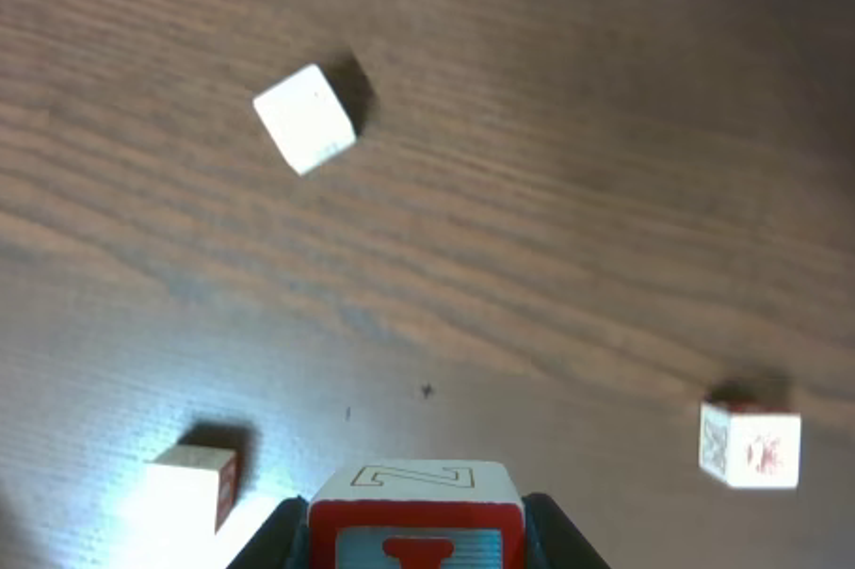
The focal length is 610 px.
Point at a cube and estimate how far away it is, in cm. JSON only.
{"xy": [746, 434], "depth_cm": 25.6}
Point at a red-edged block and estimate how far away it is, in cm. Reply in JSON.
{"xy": [417, 520], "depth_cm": 8.0}
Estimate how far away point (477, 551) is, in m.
0.079
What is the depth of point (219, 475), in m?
0.258
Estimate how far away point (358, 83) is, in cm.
27.3
